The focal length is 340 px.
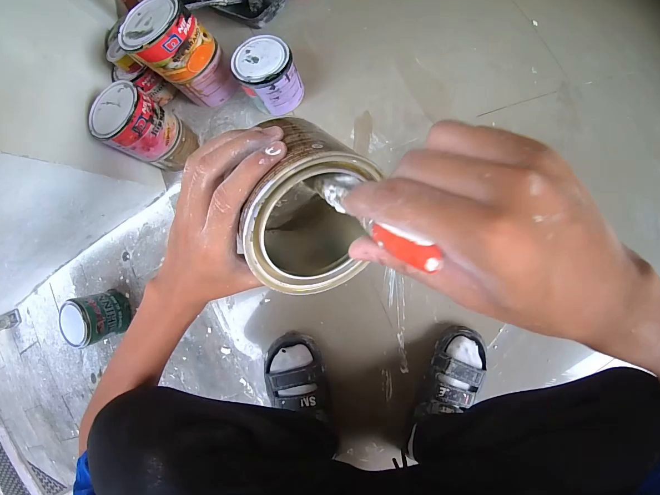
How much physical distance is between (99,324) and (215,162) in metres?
0.558

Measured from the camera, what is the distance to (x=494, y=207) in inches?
4.02

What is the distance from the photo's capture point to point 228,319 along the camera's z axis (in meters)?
0.619

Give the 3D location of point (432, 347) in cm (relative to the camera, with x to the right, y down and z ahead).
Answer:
(18.7, 17.9, 58.5)

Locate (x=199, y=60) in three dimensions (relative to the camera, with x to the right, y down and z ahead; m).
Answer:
(-0.210, -0.309, 0.467)

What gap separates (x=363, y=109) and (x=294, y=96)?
0.132 metres

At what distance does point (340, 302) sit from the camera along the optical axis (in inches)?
23.62

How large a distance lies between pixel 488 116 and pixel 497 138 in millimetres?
562

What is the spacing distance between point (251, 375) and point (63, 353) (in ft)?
1.930

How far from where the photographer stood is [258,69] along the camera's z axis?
47.7cm

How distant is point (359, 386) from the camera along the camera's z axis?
60.2cm

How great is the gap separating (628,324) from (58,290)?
1036 mm

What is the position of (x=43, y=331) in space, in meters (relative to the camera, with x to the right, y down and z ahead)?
(-0.829, 0.217, 0.700)

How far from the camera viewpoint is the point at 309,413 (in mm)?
511

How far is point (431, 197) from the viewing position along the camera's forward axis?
4.49 inches

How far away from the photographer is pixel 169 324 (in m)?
0.249

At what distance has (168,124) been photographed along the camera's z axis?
1.632ft

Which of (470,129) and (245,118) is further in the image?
(245,118)

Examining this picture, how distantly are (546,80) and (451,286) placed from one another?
707mm
